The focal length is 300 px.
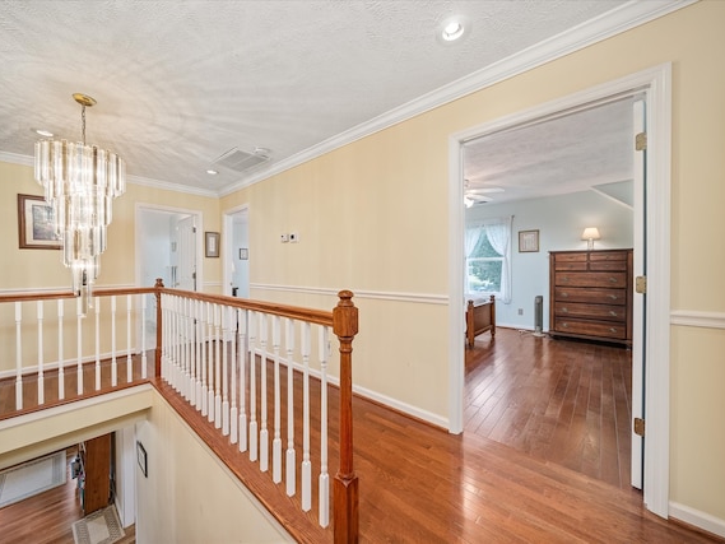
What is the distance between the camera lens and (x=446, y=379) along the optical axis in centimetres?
223

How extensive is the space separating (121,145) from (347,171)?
7.77 ft

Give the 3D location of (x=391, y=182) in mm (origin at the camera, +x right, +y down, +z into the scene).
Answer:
(242, -766, 2570)

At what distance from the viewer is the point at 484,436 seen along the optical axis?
7.15ft

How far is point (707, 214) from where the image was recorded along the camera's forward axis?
4.65 feet

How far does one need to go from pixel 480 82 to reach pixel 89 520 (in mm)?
6789

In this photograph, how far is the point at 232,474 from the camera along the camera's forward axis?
1.68 meters

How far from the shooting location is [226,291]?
4.74 metres

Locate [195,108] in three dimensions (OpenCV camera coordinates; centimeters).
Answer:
(-136, -133, 237)

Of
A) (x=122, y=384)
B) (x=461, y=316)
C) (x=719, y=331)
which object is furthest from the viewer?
(x=122, y=384)

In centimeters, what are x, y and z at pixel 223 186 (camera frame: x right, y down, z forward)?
(-218, -133, 457)

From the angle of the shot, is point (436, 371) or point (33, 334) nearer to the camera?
point (436, 371)

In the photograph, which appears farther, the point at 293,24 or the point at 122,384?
the point at 122,384

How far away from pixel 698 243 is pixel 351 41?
6.68ft

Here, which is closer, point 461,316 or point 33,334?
point 461,316

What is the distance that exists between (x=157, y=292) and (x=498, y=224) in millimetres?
6058

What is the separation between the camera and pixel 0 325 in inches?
119

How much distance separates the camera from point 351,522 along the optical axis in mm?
1147

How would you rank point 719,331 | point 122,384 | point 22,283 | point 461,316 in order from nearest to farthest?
point 719,331, point 461,316, point 122,384, point 22,283

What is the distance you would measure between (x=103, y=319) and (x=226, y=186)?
7.97 feet

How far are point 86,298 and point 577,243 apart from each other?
6.78 metres

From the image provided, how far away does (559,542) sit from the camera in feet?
4.40

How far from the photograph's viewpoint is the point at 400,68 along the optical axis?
77.8 inches
